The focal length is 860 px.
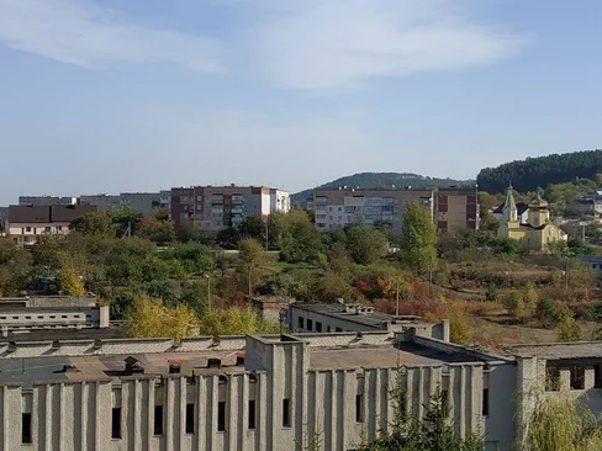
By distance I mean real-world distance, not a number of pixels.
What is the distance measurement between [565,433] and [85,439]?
472 inches

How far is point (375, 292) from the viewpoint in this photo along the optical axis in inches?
2821

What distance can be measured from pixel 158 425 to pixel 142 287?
43.0m

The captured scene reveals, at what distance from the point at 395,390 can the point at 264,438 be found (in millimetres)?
3542

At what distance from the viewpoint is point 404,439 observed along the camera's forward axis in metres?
18.1

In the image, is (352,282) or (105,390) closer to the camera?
(105,390)

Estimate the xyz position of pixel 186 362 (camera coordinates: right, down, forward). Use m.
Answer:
(-3.47, 4.18, 26.01)

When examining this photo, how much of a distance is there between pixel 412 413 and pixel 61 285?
4785 cm

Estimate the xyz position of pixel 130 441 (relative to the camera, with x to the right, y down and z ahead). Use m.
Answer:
(-4.09, 5.19, 20.50)

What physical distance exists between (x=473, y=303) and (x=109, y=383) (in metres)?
55.4

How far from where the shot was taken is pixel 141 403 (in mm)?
20544

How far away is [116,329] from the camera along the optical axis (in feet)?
139

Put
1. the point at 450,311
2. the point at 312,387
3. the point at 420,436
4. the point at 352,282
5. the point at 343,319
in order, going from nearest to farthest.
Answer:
1. the point at 420,436
2. the point at 312,387
3. the point at 343,319
4. the point at 450,311
5. the point at 352,282

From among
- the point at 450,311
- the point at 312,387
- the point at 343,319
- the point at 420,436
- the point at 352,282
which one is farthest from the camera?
the point at 352,282

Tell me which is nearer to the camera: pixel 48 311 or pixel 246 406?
pixel 246 406

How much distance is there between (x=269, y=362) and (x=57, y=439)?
17.8 ft

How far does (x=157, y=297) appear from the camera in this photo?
60.9 m

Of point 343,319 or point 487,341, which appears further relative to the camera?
point 487,341

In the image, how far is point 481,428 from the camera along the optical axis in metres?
23.5

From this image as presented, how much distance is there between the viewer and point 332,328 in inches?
1593

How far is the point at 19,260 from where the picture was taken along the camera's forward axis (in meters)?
71.8

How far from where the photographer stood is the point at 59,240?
79.5 metres

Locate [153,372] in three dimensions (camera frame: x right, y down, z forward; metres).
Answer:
(-4.15, 4.15, 24.10)
